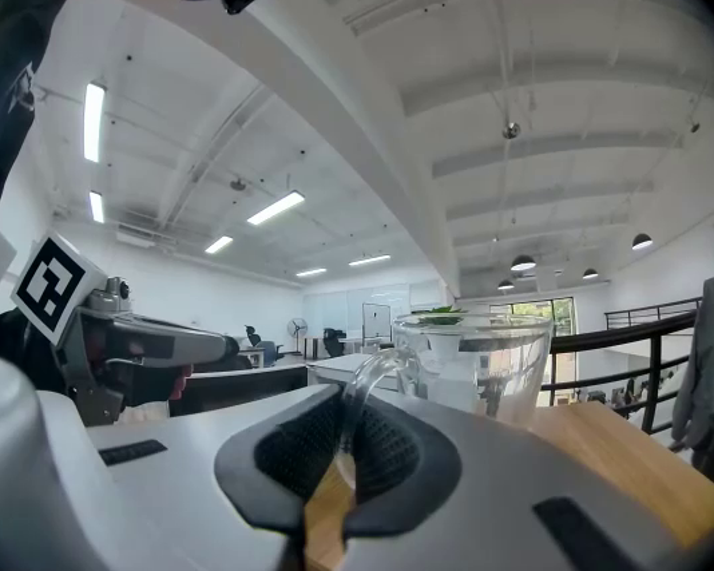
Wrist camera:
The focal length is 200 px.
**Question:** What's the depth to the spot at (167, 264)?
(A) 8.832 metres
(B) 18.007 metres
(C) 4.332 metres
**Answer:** C

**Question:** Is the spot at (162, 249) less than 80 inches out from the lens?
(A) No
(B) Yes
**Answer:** A

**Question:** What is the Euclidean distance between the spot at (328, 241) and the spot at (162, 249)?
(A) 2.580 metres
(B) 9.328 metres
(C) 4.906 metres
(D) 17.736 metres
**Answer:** C

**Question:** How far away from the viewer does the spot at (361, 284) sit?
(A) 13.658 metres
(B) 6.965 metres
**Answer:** B

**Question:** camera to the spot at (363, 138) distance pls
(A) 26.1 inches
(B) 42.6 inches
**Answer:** B

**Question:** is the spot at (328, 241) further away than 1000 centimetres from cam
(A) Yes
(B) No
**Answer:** B

